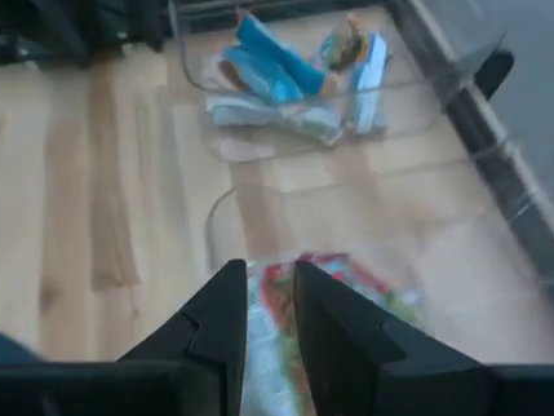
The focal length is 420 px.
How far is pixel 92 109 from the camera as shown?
41.9 cm

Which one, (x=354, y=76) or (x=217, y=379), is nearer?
(x=217, y=379)

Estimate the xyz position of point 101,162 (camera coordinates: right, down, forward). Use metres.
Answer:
(-0.171, -0.045, 0.390)

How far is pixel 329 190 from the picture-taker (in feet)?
1.282

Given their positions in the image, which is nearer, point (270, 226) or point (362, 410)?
point (362, 410)

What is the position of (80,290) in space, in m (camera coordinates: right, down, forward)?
(-0.162, 0.068, 0.330)

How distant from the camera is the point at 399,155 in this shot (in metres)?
0.413

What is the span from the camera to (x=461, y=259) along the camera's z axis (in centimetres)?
36.7

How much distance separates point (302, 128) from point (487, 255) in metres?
0.192

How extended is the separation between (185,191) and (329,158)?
0.461ft

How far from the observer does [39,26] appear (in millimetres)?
234

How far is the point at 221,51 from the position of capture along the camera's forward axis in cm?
46.6

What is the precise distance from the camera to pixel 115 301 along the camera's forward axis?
0.328 metres

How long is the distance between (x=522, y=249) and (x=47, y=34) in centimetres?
39.3

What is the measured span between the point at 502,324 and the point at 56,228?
1.237 feet

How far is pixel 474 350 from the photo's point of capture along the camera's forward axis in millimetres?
333

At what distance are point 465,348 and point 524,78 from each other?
13.57 inches

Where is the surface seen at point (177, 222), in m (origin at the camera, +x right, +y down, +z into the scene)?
(-0.089, 0.013, 0.365)

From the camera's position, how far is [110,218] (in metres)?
0.362

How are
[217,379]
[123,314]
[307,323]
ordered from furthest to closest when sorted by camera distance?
[123,314]
[307,323]
[217,379]

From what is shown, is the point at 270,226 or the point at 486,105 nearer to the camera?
the point at 270,226

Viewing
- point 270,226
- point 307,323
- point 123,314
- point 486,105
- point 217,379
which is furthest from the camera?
point 486,105

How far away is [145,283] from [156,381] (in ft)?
1.055
